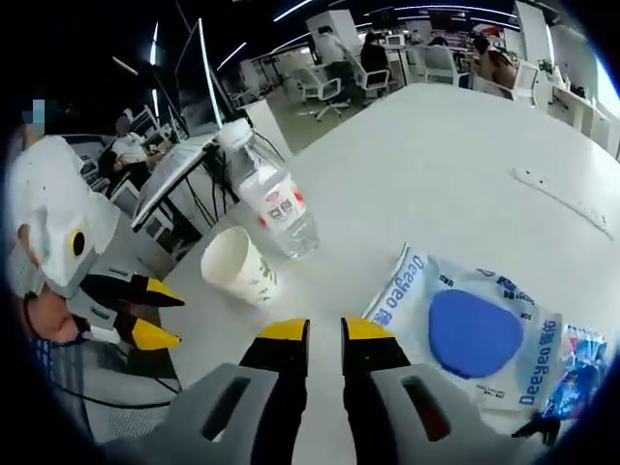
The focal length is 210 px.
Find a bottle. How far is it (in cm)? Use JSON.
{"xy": [262, 179], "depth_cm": 17.3}
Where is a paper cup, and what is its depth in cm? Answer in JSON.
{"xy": [233, 265], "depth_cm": 21.2}
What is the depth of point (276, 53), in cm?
350.1
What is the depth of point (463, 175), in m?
0.255
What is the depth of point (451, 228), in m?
0.210
